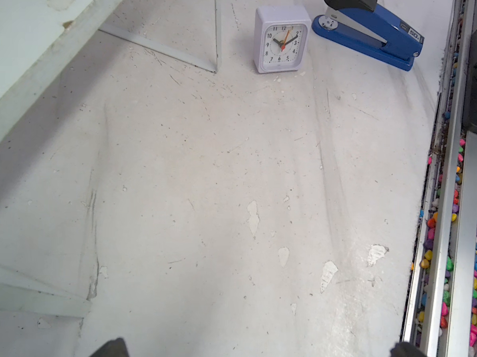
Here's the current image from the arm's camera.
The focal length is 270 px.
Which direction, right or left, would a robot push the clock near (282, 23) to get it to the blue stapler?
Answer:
right
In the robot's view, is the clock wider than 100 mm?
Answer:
no
